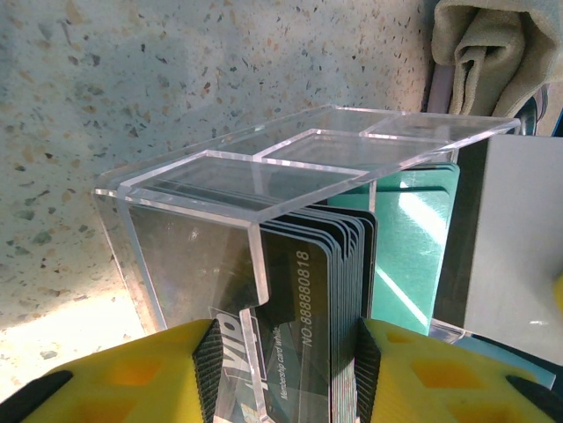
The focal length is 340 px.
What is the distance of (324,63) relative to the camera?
132 millimetres

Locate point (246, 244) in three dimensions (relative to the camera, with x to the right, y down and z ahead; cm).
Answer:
(-0.7, 0.7, 7.3)

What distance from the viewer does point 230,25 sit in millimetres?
100

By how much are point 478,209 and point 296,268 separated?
0.270 feet

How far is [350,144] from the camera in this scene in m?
0.11

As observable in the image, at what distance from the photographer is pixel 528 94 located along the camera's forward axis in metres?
0.15

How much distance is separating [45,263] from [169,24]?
0.07m

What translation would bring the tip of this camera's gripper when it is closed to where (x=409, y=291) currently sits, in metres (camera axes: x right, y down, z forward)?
(0.042, -0.007, 0.023)

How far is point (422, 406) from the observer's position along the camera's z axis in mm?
53

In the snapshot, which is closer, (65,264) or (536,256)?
(65,264)

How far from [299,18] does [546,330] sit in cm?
14.0

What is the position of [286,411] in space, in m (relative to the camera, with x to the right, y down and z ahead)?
(0.001, 0.057, 0.098)

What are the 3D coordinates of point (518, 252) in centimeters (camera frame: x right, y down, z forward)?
(8.4, 1.5, 12.0)

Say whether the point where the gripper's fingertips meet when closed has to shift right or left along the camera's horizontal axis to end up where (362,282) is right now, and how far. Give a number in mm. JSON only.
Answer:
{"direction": "right", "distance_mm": 20}

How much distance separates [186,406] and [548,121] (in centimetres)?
52.1

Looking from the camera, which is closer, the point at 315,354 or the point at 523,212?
the point at 315,354

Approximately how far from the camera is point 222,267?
0.263ft

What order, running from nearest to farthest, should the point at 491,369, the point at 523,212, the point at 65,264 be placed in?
the point at 491,369, the point at 65,264, the point at 523,212

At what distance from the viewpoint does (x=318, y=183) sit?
0.274 feet

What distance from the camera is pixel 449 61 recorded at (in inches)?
6.59

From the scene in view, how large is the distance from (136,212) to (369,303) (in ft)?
0.22

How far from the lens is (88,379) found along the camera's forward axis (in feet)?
0.20

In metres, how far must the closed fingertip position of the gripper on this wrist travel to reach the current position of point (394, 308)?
0.05

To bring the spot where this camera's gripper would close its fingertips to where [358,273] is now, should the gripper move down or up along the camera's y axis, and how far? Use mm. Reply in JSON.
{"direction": "up", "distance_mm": 19}

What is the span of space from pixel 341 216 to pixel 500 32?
0.427 feet

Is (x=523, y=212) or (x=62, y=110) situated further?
(x=523, y=212)

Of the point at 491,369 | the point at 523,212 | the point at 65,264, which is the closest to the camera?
the point at 491,369
